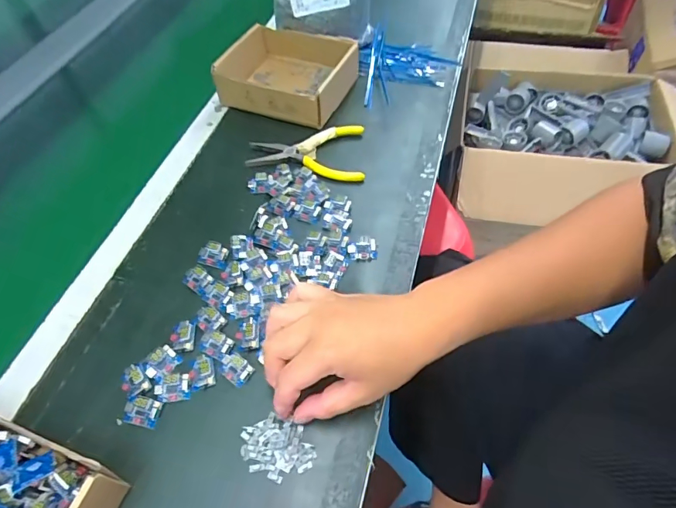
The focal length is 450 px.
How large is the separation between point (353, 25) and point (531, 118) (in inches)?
27.38

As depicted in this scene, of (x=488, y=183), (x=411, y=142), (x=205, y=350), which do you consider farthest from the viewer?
(x=488, y=183)

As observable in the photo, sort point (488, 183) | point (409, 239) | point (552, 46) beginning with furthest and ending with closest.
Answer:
point (552, 46) > point (488, 183) > point (409, 239)

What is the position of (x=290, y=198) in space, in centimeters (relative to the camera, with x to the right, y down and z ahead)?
(-5.5, -6.4, 51.3)

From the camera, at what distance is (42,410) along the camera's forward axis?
393 mm

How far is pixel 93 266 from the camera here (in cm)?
48.8

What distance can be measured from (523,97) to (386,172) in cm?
87.4

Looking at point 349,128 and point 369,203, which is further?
point 349,128

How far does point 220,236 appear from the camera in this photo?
502 millimetres

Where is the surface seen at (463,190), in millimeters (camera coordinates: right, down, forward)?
(292, -146, 1034)

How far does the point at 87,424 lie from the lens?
0.38 meters

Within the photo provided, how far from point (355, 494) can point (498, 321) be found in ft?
0.58

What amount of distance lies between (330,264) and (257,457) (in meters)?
0.19

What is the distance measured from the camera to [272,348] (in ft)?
1.17

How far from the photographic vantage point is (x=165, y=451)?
0.38 m

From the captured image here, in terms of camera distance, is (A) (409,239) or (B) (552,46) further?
(B) (552,46)

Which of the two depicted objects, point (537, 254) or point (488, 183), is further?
point (488, 183)

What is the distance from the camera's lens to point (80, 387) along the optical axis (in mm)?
404

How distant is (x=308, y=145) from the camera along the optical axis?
0.57m

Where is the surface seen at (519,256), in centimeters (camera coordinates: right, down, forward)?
(15.5, 0.2, 38.1)

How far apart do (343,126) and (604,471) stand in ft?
1.52

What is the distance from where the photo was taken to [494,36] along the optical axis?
57.07 inches

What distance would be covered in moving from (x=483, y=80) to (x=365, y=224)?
3.179 ft
